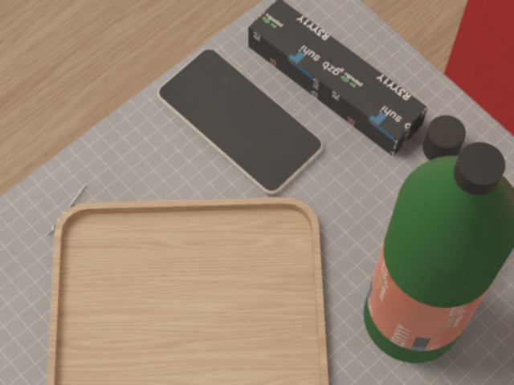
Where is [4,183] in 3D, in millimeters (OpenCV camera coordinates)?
(-445, -16, 1883)

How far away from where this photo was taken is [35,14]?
2028 millimetres

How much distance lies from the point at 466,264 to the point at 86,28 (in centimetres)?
142.2

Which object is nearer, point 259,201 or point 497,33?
point 259,201

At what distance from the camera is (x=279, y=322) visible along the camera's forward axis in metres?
0.947

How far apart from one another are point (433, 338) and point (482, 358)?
95mm

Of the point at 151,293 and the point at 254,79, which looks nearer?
the point at 151,293

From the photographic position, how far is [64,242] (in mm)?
977

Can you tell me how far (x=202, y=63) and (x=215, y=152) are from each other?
95mm

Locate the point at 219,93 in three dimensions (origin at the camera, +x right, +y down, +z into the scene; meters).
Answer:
(-0.036, -0.096, 1.036)

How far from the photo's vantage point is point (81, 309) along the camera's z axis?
95.1 cm

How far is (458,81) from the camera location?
1.780 m

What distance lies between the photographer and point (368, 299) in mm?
915

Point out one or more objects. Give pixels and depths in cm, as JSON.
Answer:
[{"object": "phone", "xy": [240, 121], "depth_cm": 102.4}, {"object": "cylinder", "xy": [443, 137], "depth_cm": 98.5}]

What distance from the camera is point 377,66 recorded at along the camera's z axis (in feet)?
3.477

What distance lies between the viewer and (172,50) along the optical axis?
1.997 m

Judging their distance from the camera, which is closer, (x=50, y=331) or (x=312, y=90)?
(x=50, y=331)

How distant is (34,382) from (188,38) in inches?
46.28
